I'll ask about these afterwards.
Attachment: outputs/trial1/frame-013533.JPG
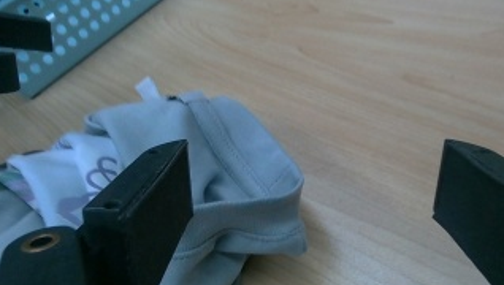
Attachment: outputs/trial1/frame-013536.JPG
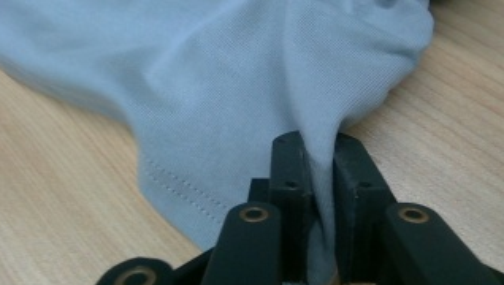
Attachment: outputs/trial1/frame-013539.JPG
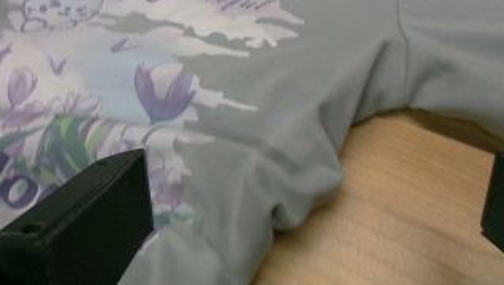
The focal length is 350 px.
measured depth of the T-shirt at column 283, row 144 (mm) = 135
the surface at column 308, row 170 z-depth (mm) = 130
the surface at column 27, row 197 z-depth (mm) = 167
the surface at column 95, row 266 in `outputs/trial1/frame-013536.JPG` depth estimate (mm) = 130
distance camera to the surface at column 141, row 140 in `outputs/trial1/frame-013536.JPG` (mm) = 114
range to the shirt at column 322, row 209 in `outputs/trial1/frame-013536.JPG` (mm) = 87
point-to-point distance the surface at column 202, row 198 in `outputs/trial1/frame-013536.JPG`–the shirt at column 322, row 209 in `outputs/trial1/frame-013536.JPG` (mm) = 37
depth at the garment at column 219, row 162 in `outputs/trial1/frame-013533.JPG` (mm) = 156
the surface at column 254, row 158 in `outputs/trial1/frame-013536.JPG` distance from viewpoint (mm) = 103
